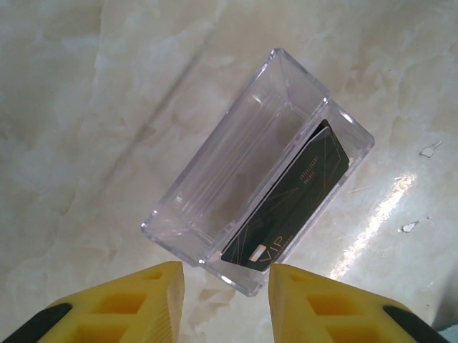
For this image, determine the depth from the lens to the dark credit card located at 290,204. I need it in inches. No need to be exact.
6 inches
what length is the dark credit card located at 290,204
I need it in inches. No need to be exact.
3 inches
